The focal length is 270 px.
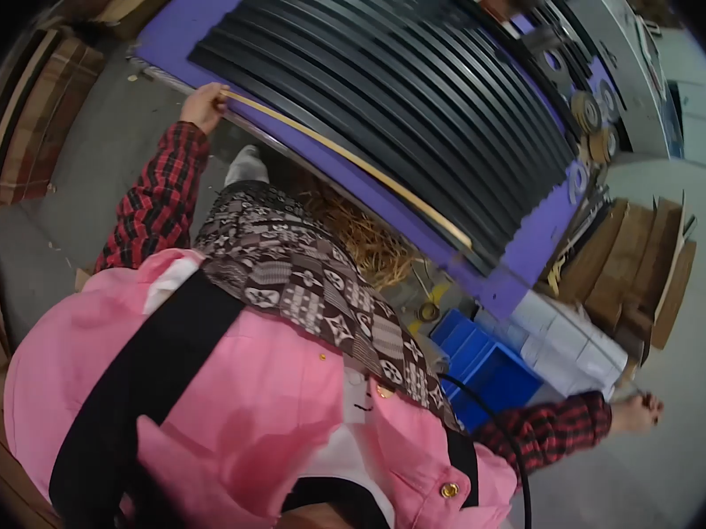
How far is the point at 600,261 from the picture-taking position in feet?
3.56

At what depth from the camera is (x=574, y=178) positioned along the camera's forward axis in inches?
22.57

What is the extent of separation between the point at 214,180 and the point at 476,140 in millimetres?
1054

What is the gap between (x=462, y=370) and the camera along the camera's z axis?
1156 mm

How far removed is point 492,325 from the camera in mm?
1437

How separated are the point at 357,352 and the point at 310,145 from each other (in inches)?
15.70

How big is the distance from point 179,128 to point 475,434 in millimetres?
580

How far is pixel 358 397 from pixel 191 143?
0.37 m

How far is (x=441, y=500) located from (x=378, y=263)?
1.17 metres

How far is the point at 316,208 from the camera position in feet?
3.73

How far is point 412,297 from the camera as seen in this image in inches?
54.94

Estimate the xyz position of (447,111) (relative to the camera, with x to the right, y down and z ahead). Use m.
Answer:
(0.190, -0.312, 0.462)

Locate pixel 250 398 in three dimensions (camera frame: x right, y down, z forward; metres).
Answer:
(-0.048, 0.062, 0.109)

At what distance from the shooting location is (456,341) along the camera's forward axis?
4.245 ft

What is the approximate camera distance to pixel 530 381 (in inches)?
58.36

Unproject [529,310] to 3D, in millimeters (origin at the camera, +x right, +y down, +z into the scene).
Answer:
(933, 233, 1205)

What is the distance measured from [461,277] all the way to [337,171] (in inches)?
13.93

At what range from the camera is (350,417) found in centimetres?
16.5
